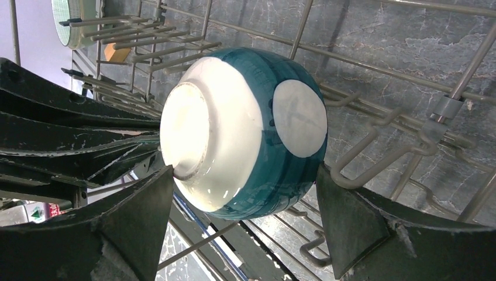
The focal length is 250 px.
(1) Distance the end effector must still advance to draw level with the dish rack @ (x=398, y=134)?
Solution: 0.043m.
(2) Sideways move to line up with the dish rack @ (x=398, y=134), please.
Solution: Right: 0.117m.
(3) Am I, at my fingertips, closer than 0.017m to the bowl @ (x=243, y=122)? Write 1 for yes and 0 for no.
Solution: 0
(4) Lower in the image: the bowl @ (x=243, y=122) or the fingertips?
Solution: The fingertips.
